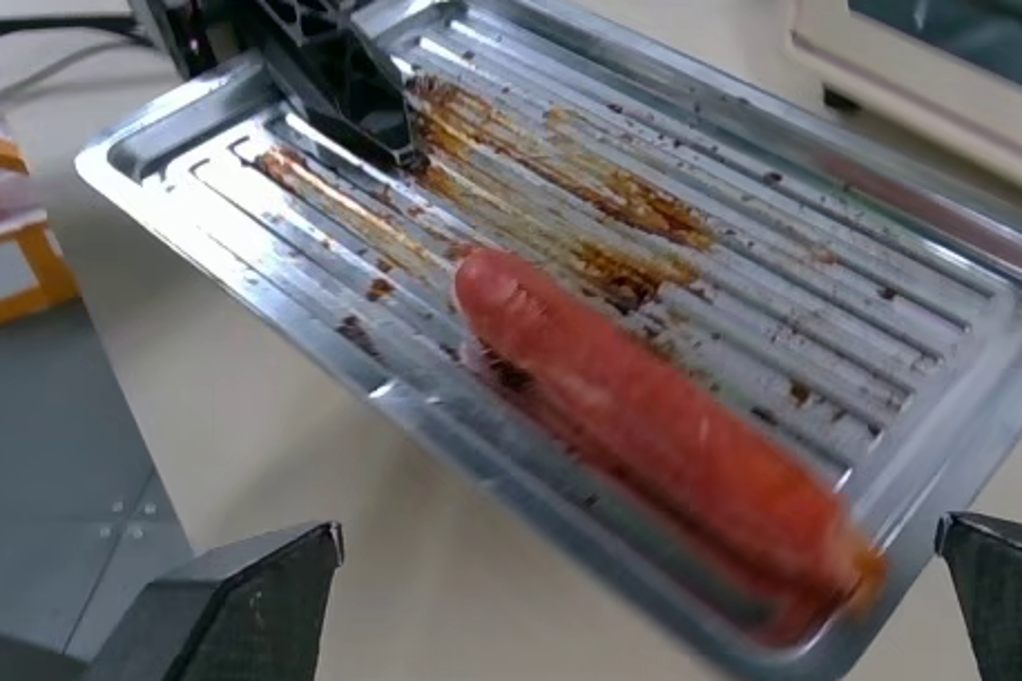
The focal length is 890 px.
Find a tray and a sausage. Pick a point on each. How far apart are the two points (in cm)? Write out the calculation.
Tray: at (889, 320), depth ≈ 20.4 cm
Sausage: at (625, 407), depth ≈ 17.2 cm
Difference in the image plane ≈ 6.6 cm
Depth difference = 20.4 - 17.2 = 3.2 cm
Distance = √(difference in the image plane² + depth difference²) = √(6.6² + 3.2²) = 7.3 cm
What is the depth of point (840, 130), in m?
0.228
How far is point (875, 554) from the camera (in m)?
0.159
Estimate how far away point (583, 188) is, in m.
0.231
